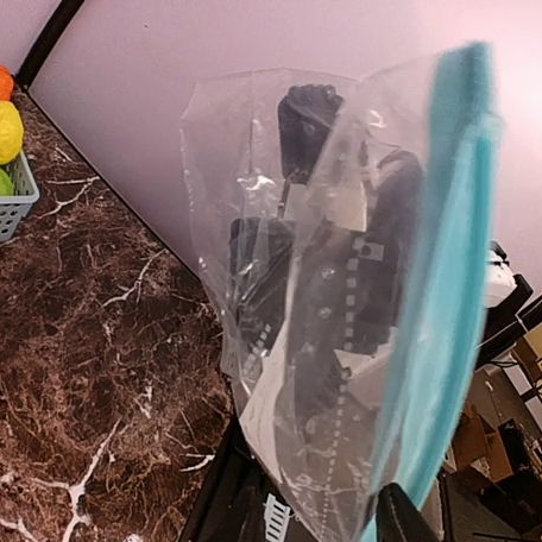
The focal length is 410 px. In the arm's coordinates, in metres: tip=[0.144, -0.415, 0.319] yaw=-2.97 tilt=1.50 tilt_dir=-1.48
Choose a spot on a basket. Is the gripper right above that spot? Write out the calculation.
Basket: pixel (1, 213)
Where the gripper would land: (321, 502)
Error right in the image ≈ -0.226 m
Error up in the image ≈ 0.282 m
Image right, in the arm's axes = (cos(yaw), sin(yaw)) = (cos(-2.97), sin(-2.97)) = (-0.985, -0.171)
Image up, in the arm's axes = (-sin(yaw), cos(yaw)) = (0.171, -0.985)
Move = error right * image right + error up * image up = -0.226 * (-0.985, -0.171) + 0.282 * (0.171, -0.985) = (0.271, -0.239) m
New position = tip + move = (0.144, -0.415) + (0.271, -0.239) = (0.415, -0.654) m
Distance to move = sqrt(0.271^2 + (-0.239)^2) = 0.361 m
Lined up (within 0.02 m)? 0.361 >= 0.02, so no
